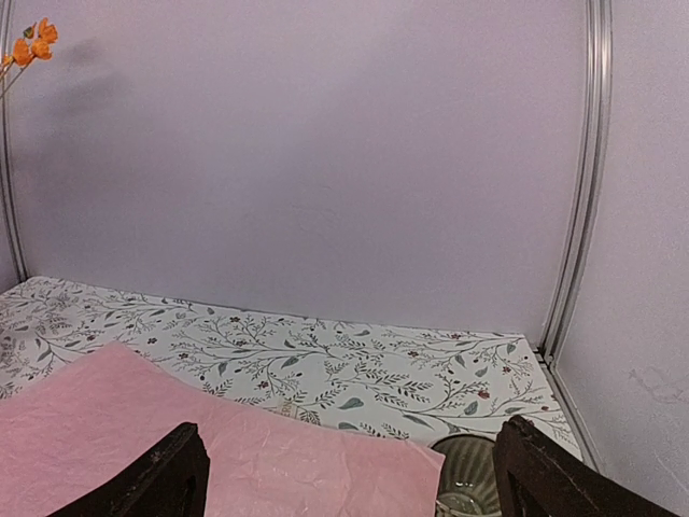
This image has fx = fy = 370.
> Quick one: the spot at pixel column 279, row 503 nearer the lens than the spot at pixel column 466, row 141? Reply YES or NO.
YES
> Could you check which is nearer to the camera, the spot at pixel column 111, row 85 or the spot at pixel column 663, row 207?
spot at pixel column 663, row 207
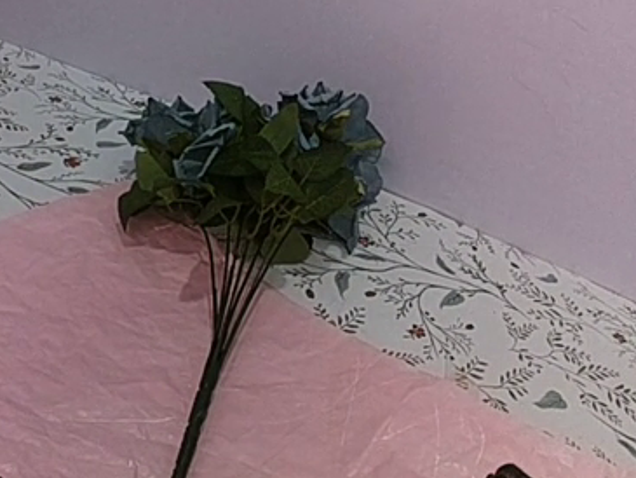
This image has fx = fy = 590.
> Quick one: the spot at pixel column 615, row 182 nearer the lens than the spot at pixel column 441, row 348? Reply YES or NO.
NO
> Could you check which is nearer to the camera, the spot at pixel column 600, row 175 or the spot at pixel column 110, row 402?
spot at pixel column 110, row 402
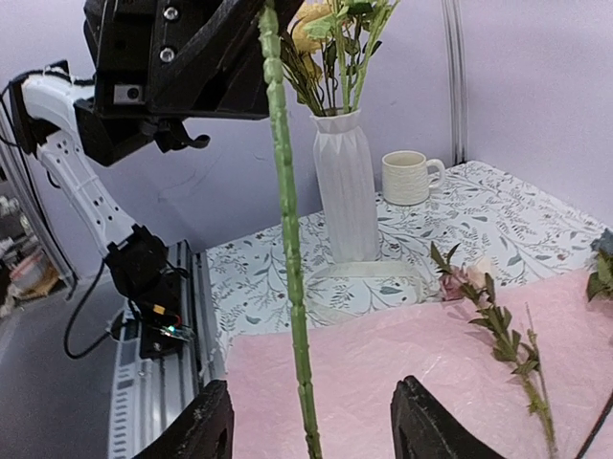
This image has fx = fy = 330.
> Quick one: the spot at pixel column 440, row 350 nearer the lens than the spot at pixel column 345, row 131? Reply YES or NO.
YES
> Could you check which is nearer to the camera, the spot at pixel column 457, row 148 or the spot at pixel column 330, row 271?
spot at pixel column 330, row 271
